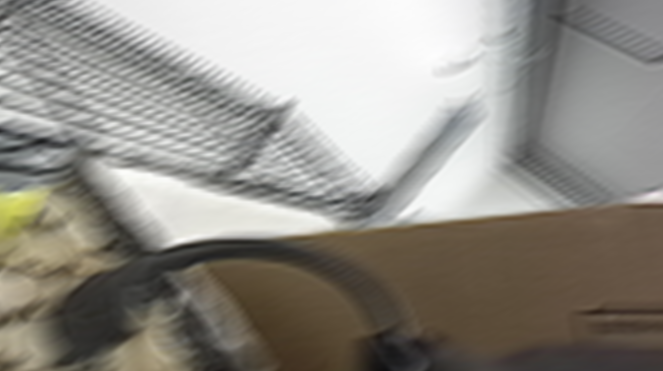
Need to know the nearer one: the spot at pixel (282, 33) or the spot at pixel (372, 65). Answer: the spot at pixel (282, 33)
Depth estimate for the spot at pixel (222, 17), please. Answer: 64.7 cm
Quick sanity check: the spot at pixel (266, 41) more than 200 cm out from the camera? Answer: no
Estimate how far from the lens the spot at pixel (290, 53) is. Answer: 77.9 cm
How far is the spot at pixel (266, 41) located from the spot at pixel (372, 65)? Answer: 36.7 cm
